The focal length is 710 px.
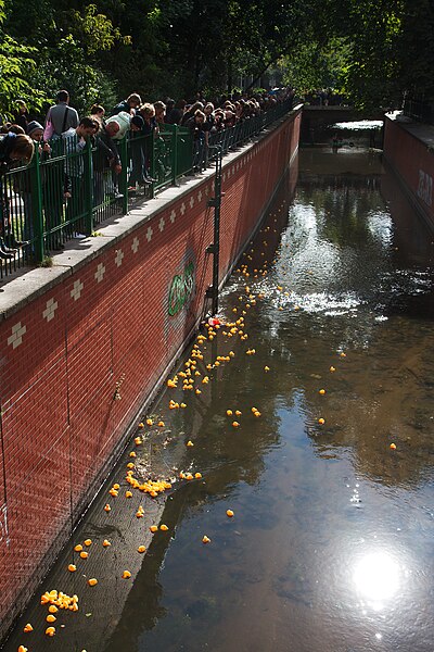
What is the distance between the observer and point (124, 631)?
6.20 metres

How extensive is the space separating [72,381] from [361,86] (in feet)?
103

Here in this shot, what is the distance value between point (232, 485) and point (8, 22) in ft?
52.4

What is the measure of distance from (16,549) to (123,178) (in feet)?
17.3

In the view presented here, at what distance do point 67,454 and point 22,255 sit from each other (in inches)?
81.0

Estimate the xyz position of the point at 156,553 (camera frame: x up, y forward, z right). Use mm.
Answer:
(-2312, 7266, -613)

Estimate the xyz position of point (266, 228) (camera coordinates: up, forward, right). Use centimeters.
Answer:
(316, 2325, 161)

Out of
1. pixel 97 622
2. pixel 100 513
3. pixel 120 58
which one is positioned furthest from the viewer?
pixel 120 58

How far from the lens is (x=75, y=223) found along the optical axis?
323 inches

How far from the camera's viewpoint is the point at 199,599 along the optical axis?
6605mm

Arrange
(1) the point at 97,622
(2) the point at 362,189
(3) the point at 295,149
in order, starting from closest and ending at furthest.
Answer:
(1) the point at 97,622 → (2) the point at 362,189 → (3) the point at 295,149

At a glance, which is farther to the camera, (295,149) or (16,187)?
(295,149)

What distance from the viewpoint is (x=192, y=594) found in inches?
262

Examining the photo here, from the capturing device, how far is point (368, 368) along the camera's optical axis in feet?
39.5

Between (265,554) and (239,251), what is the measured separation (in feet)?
42.0

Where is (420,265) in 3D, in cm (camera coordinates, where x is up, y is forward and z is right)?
(163, 1934, 551)

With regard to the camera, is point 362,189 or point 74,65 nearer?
point 74,65

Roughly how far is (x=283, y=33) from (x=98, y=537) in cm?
3511

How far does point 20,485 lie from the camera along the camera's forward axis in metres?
6.16

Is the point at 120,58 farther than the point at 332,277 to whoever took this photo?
Yes

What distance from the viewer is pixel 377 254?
66.5 ft

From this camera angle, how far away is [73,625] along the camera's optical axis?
6234 millimetres

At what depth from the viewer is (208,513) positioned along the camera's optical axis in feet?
26.1
